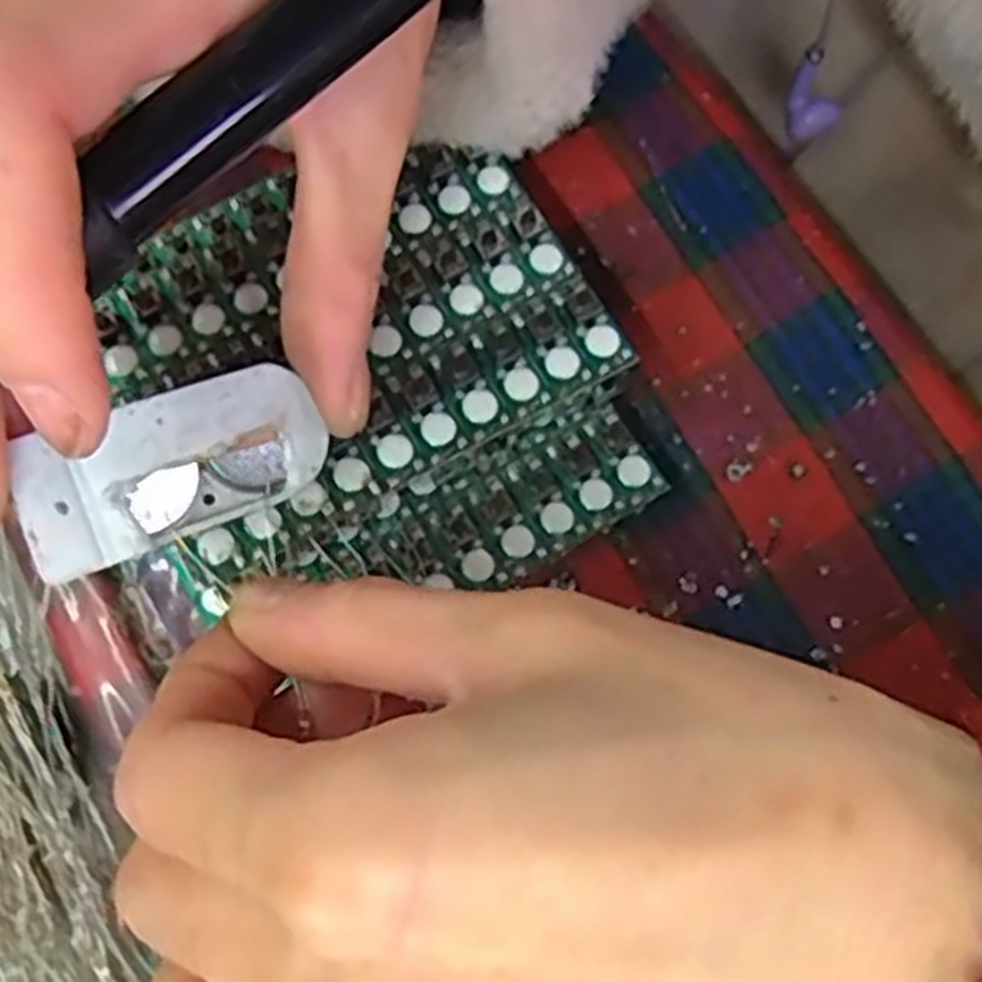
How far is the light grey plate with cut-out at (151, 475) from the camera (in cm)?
17.0
